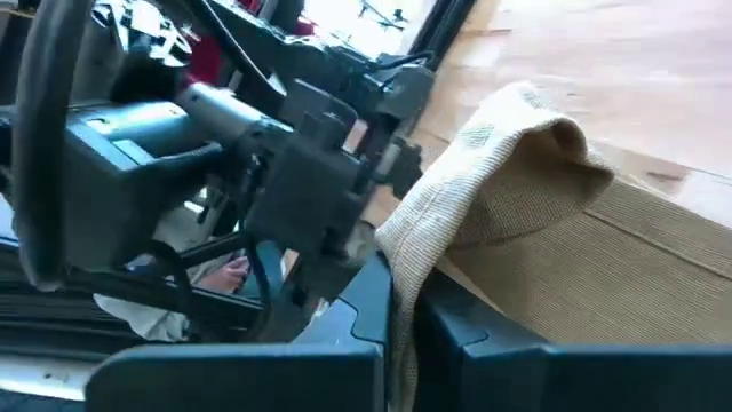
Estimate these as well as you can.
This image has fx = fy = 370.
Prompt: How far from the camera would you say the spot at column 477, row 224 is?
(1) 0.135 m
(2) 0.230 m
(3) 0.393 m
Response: 1

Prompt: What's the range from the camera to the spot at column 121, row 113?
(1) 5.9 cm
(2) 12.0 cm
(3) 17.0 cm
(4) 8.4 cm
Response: 3

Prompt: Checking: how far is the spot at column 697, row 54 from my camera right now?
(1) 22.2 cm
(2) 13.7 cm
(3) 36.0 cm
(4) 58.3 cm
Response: 1

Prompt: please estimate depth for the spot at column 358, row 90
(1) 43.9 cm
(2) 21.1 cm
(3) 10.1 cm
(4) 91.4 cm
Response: 2

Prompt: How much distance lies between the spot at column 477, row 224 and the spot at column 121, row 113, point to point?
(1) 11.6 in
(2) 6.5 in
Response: 2

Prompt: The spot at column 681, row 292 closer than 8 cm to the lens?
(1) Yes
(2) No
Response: 2

